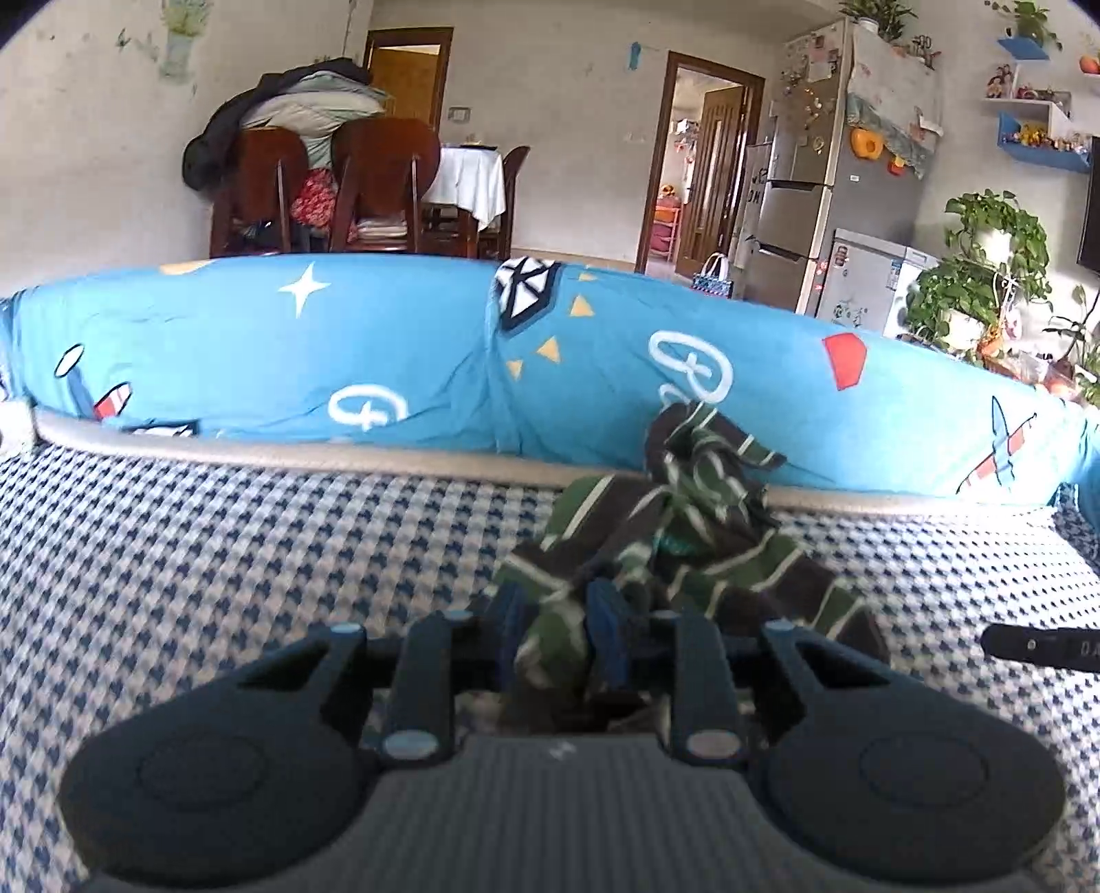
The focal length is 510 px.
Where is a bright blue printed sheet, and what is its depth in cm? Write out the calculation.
Position in the image: (529, 358)
Edge pixels: (545, 460), (561, 265)
Size in pixels = √((561 - 545)² + (460 - 265)²) = 196 px
True size ≈ 18.1 cm
Distance from the camera = focal length × true size / size in pixels = 510 × 18.1 / 196 = 47.1 cm
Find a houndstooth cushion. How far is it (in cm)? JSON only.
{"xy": [146, 578], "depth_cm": 28.4}
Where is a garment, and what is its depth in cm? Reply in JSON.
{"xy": [207, 153], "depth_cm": 106.0}
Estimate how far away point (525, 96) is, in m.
3.230
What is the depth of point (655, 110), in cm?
333.2
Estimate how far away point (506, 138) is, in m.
3.405
